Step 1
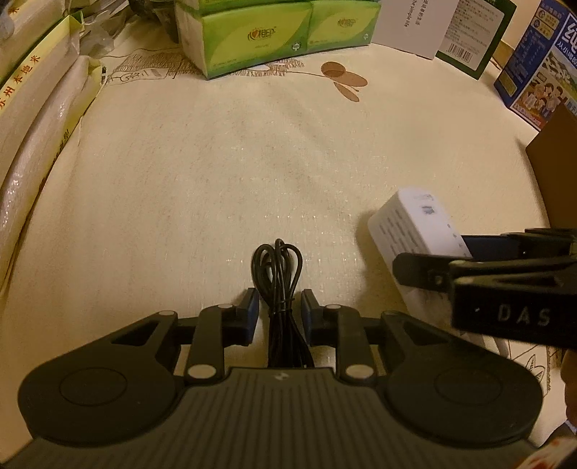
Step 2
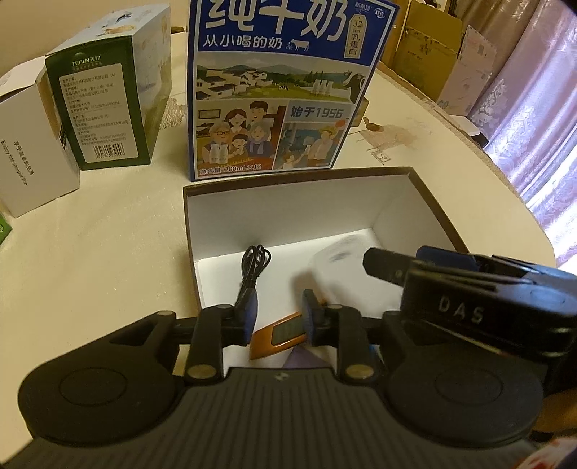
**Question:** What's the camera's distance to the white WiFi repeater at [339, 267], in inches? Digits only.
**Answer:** 12.7

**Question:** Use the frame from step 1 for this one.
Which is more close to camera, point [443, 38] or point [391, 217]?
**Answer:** point [391, 217]

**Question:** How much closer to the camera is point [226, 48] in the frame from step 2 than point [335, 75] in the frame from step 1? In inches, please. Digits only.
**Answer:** 2.4

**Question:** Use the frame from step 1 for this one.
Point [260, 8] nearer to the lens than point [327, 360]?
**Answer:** No.

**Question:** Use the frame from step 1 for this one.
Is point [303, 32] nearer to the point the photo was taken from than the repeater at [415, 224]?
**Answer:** No.

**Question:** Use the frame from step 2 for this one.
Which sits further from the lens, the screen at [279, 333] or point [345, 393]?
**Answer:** screen at [279, 333]

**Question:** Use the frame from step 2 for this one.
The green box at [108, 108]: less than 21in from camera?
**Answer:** Yes.

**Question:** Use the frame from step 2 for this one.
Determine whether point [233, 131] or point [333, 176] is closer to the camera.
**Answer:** point [333, 176]

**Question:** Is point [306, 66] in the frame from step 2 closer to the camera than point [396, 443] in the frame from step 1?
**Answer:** No.

